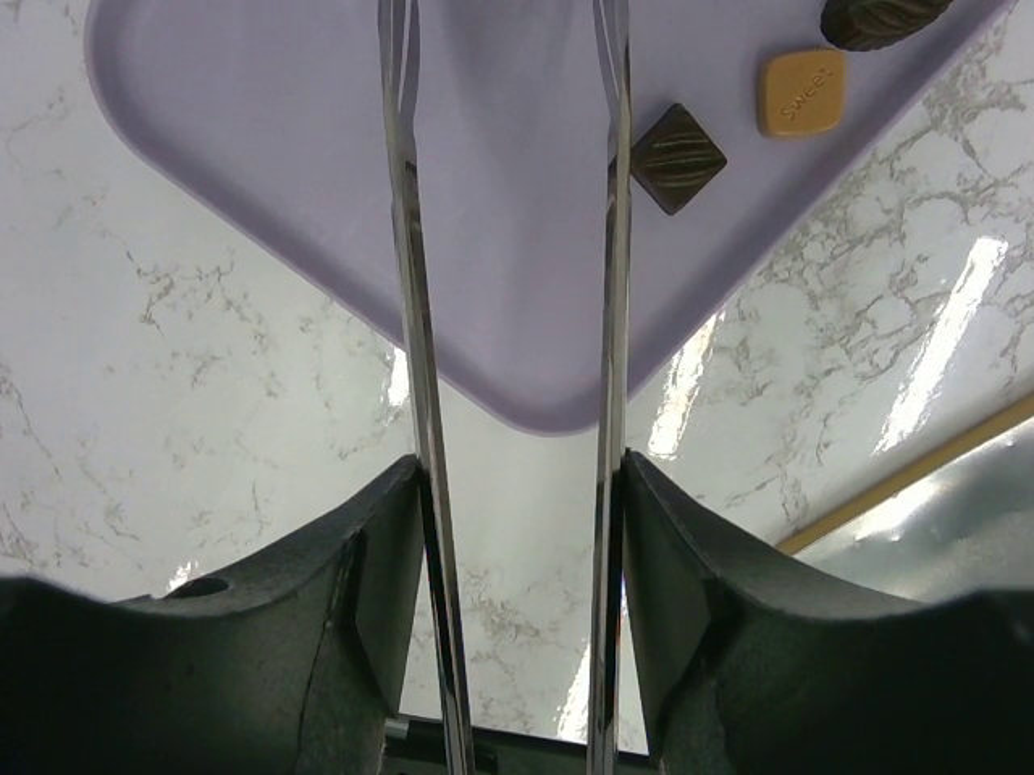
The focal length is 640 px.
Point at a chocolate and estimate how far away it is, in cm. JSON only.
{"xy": [676, 160], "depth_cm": 21.0}
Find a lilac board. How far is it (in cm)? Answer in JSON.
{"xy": [249, 97], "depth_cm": 21.5}
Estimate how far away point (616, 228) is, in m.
0.229
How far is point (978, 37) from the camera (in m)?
0.197
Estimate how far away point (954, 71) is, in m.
0.210
